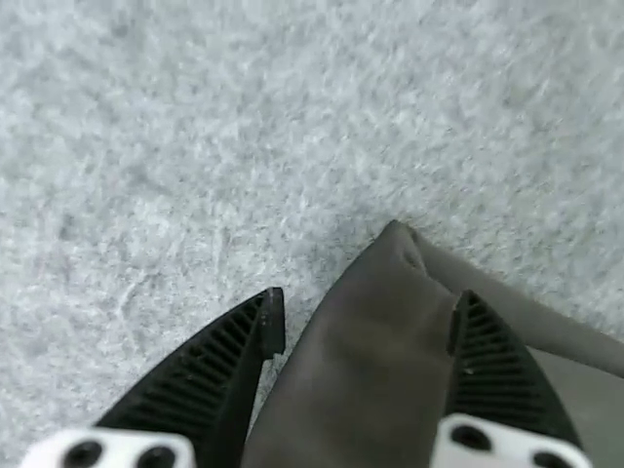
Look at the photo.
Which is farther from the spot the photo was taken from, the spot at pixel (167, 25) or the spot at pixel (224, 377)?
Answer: The spot at pixel (167, 25).
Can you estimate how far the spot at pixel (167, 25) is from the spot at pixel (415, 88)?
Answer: 2.9 inches.
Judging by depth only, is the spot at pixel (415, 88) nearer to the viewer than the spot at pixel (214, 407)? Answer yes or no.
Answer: No.
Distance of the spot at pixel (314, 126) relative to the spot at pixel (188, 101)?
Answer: 1.5 inches.
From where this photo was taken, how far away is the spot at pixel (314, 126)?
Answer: 5.3 inches.
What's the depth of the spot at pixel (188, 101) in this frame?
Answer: 5.1 inches.
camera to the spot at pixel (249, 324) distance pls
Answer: 4.5 inches.
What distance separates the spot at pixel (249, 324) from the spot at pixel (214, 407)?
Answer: 1.2 inches.
